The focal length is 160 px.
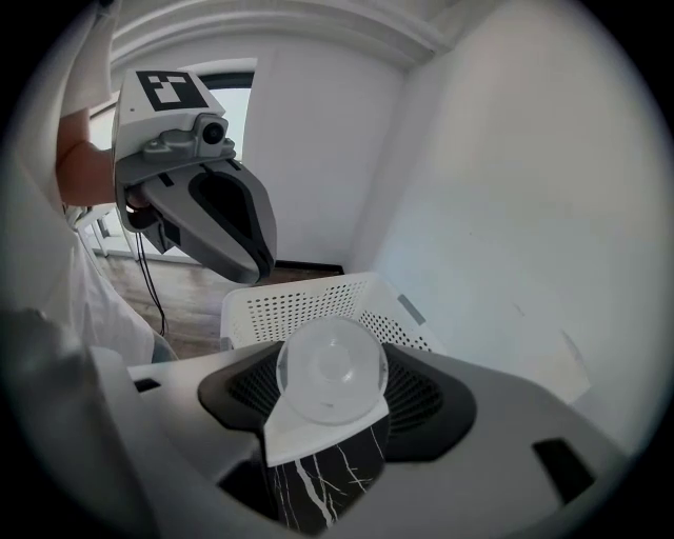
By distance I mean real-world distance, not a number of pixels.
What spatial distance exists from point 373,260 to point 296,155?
977mm

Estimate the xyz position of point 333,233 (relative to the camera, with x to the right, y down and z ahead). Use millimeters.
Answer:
(-40, -334, 1519)

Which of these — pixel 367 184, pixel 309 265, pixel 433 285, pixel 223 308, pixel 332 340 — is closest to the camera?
pixel 332 340

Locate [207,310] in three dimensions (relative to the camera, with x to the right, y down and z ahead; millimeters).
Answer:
(-1144, 376, 1156)

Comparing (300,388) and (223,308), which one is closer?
(300,388)

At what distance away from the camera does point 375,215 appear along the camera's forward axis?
117.7 cm

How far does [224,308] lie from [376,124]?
1.43 metres

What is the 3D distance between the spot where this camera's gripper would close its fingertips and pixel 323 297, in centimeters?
25.4

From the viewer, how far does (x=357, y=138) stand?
1.00 metres

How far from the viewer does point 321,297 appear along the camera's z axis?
0.36 meters

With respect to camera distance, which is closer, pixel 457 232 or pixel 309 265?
pixel 457 232

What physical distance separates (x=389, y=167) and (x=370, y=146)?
26.6cm

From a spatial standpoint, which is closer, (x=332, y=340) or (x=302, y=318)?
(x=332, y=340)

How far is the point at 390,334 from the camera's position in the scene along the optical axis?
37.3cm

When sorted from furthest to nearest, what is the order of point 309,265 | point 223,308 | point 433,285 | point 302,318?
point 309,265 → point 433,285 → point 302,318 → point 223,308

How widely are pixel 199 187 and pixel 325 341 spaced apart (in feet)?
0.43

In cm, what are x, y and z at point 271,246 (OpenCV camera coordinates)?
(-4.4, -1.4, 10.1)

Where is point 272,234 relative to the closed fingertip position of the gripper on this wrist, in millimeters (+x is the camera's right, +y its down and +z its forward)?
(-39, -77, 0)

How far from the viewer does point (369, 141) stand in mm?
1023

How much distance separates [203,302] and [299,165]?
1.45 metres

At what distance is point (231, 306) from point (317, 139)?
1.24m

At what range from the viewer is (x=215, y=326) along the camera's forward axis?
107.6cm

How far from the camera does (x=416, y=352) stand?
71mm

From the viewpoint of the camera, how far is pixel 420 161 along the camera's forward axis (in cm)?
69.3

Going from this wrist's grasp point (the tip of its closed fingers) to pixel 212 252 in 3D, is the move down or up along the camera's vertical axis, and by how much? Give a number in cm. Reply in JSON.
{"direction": "up", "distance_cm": 6.2}

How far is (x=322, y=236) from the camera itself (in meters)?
1.53

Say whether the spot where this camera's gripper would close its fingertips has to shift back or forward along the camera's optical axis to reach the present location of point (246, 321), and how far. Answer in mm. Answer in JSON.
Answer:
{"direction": "forward", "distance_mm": 185}
